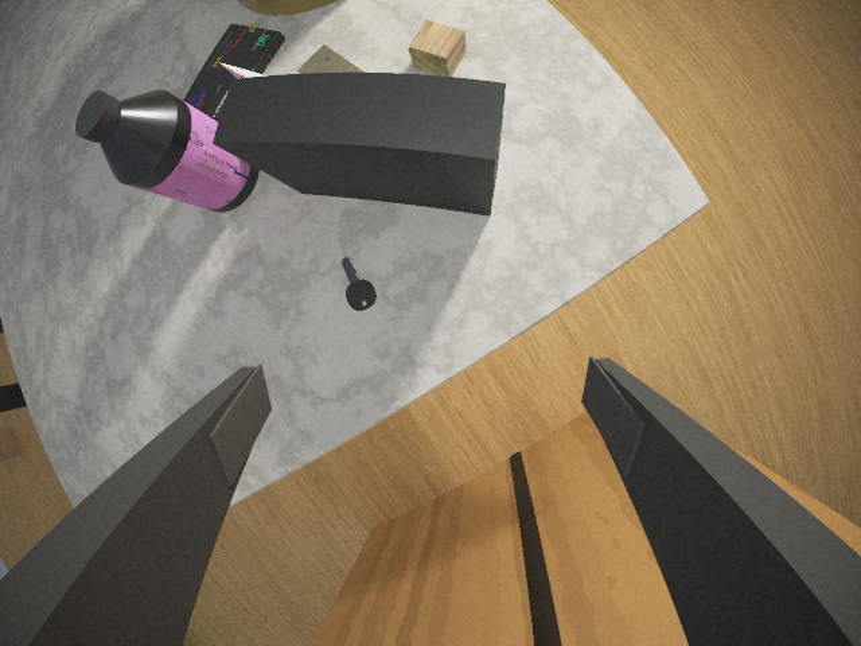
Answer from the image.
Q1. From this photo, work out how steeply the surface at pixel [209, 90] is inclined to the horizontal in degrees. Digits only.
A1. 0

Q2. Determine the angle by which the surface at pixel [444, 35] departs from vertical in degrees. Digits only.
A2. 90

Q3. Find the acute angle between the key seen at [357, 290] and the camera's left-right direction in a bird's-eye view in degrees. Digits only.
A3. 66

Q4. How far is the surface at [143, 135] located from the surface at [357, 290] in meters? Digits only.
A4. 0.187

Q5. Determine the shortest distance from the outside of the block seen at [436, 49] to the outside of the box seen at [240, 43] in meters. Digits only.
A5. 0.136

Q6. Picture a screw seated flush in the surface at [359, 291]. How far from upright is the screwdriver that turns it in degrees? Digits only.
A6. 0

